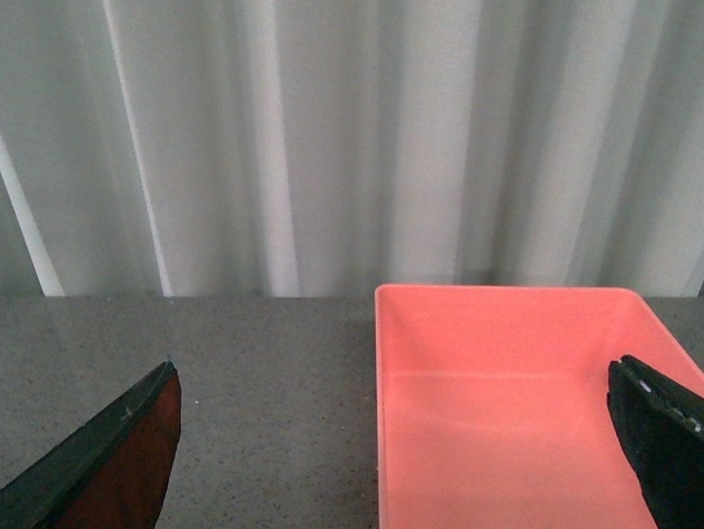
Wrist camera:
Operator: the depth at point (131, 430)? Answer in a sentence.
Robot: The estimated depth of point (131, 430) from the camera is 0.079 m.
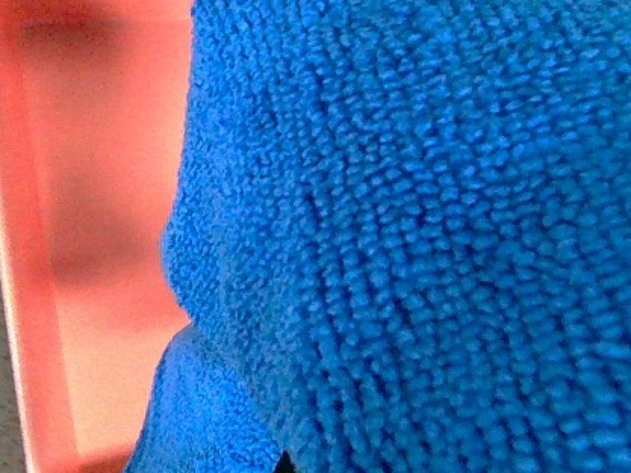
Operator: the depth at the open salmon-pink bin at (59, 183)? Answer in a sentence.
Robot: The estimated depth of the open salmon-pink bin at (59, 183) from the camera is 0.348 m.
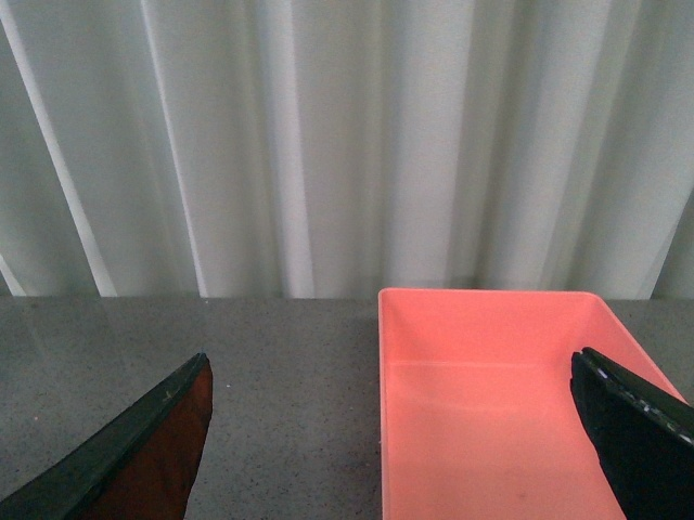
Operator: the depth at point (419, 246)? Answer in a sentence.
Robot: The estimated depth of point (419, 246) from the camera is 0.628 m.
